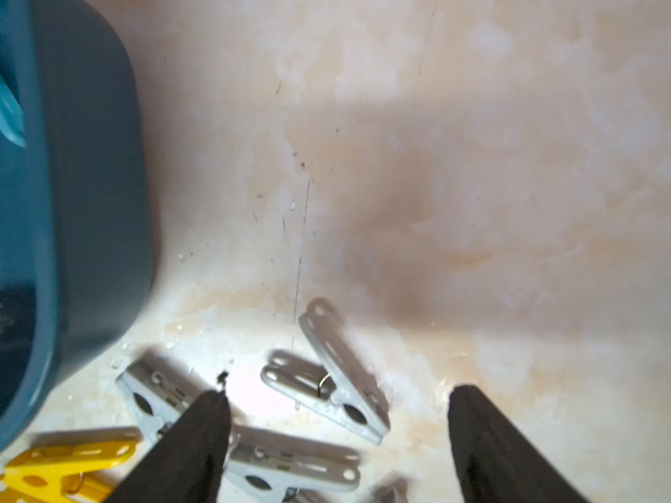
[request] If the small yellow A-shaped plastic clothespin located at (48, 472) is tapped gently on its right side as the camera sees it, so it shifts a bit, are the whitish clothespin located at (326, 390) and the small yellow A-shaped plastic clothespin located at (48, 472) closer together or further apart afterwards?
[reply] further apart
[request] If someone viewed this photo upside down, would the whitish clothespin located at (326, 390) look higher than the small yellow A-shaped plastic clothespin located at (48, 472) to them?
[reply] no
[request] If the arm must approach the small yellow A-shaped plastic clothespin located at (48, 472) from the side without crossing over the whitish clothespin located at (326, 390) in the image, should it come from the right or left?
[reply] left
